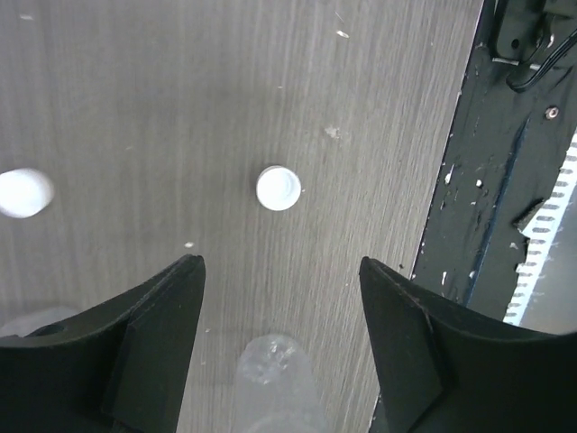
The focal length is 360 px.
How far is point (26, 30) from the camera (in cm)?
20.9
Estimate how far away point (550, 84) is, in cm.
26.5
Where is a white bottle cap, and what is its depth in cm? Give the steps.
Pixel: (277, 184)
Edges: (256, 188), (300, 188)
Span in the image = 300 - 256 = 44 px
Real span ≈ 3.1 cm
Distance from the camera = focal length * real span / span in the image = 360 * 3.1 / 44 = 25.4 cm
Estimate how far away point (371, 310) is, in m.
0.13
